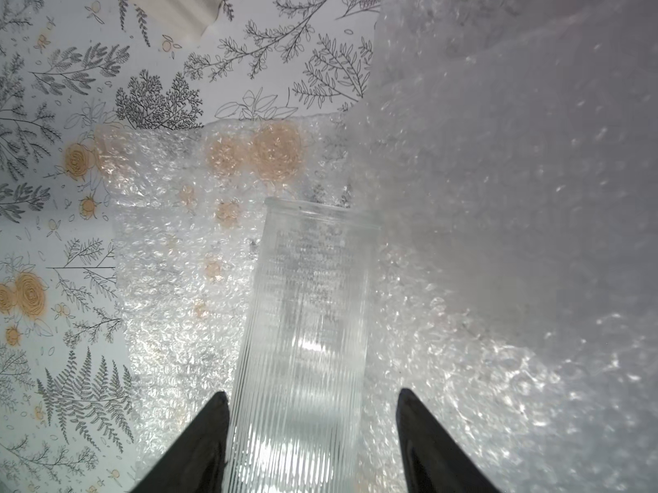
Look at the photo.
- pixel 32,51 z distance from camera: 0.225 meters
- pixel 160,196 depth (from camera): 0.216 meters
- the vase at 303,333 distance from the wrap at 530,192: 0.165 meters
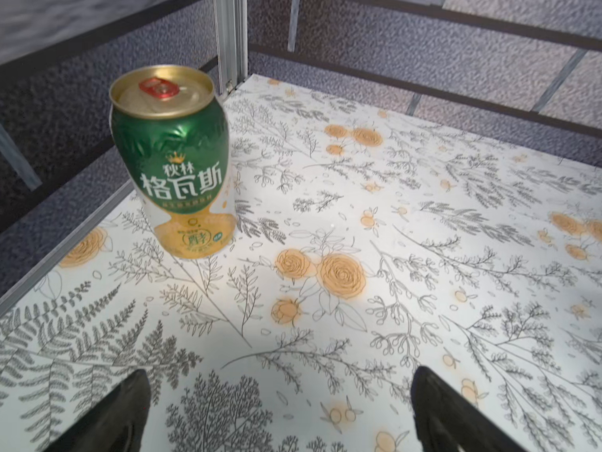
- the green can at 177,164 z distance from camera: 0.135 meters
- pixel 276,40 depth (from camera): 0.405 meters
- pixel 281,295 distance from pixel 517,197: 0.290 meters
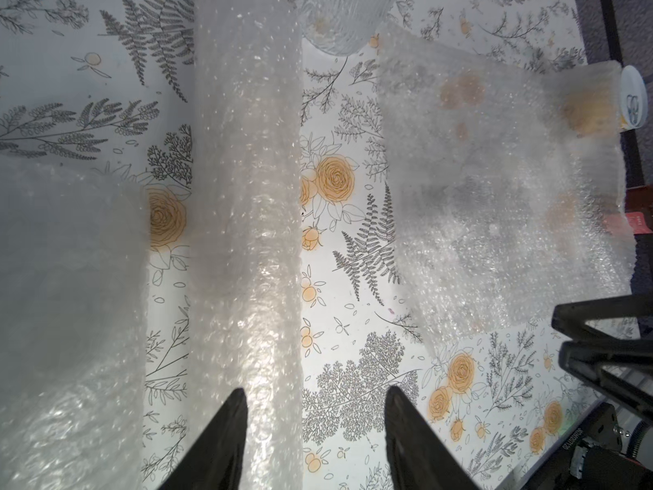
- pixel 623,445 z distance from camera: 0.436 meters
- pixel 79,132 depth (from camera): 0.169 meters
- the bubble wrap at 248,212 distance from pixel 465,260: 0.259 meters
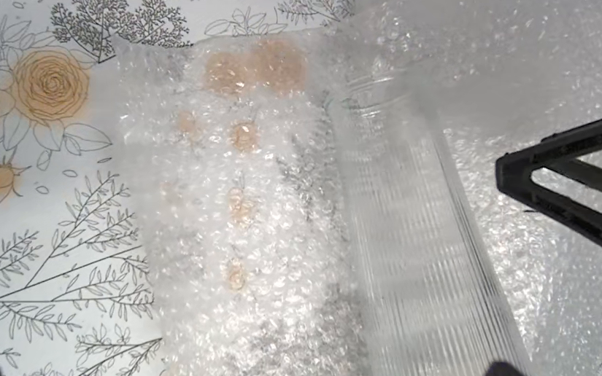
- pixel 161,58 z distance from camera: 0.279 meters
- pixel 143,334 depth (from camera): 0.258 meters
- pixel 335,306 distance from pixel 139,302: 0.121 meters
